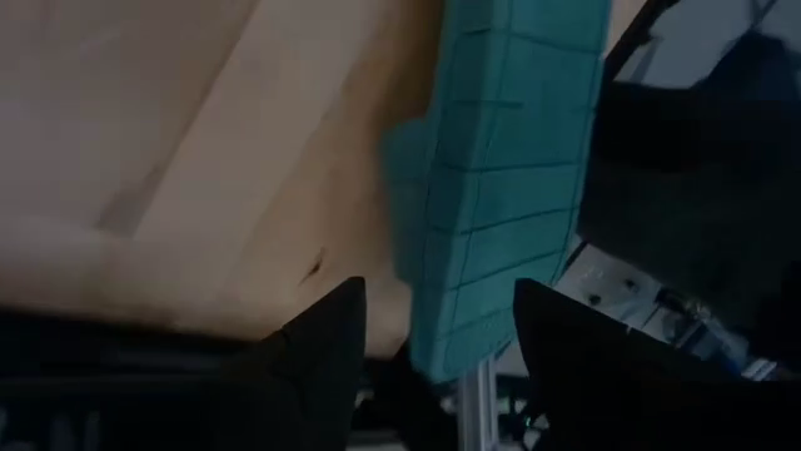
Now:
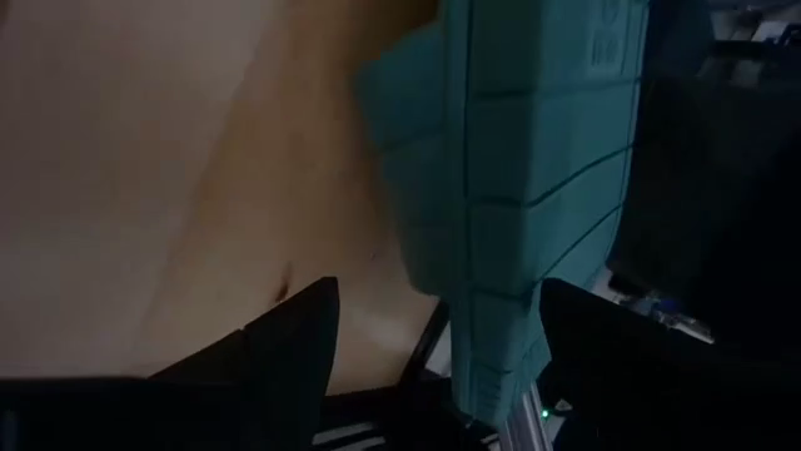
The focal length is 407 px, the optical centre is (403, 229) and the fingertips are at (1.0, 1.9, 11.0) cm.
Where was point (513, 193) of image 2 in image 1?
[449, 226]
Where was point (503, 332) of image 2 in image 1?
[436, 312]
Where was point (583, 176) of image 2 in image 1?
[518, 222]
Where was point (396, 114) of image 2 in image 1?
[398, 170]
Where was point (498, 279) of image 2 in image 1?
[436, 278]
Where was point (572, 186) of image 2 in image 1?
[504, 227]
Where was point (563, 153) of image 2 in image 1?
[496, 205]
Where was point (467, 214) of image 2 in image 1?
[425, 235]
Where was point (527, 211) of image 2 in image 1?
[456, 237]
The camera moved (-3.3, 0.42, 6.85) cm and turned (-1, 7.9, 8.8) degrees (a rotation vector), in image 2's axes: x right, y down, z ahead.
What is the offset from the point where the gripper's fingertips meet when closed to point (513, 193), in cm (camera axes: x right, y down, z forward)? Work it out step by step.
Same point in image 1: (449, 226)
Lens distortion: small
With the camera's turn undone = (449, 226) rotated by (1, -7.9, -8.8) degrees = (391, 216)
Disparity in x = 391 - 513 = -122 px
Pixels from centre = 391 - 403 = -12 px
Depth = (focal length · move right - pixels from centre · move ahead) / disparity = (407 · (-3.3) - (-12) · 6.85) / (-122) = (-1343.1 - (-82.2)) / (-122) = -1260.9 / (-122) = 10.3 cm
Right of the camera = (x - centre x) · depth / focal length = (513 - 403) · 10.3 / 407 = 2.8 cm
Down from the camera = (y - centre y) · depth / focal length = (193 - 229) · 10.3 / 407 = -0.9 cm
From the fingertips = (right, down, depth) - fingertips = (2.8, -0.9, 10.3) - (1.0, 1.9, 11.0) = (1.8, -2.8, -0.7) cm
If I closed now, would that point be between the fingertips? no
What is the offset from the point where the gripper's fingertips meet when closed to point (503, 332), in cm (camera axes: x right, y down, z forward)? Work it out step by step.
Same point in image 1: (436, 312)
Lens distortion: small
With the camera's turn undone = (436, 312) rotated by (1, -7.9, -8.8) degrees = (392, 303)
Disparity in x = 392 - 503 = -111 px
Pixels from centre = 392 - 403 = -11 px
Depth = (focal length · move right - pixels from centre · move ahead) / disparity = (407 · (-3.3) - (-11) · 6.85) / (-111) = (-1343.1 - (-75.35)) / (-111) = -1267.75 / (-111) = 11.4 cm
Right of the camera = (x - centre x) · depth / focal length = (503 - 403) · 11.4 / 407 = 2.8 cm
Down from the camera = (y - centre y) · depth / focal length = (332 - 229) · 11.4 / 407 = 2.9 cm
From the fingertips = (right, down, depth) - fingertips = (2.8, 2.9, 11.4) - (1.0, 1.9, 11.0) = (1.8, 1.0, 0.4) cm
If I closed now, would that point be between the fingertips? maybe
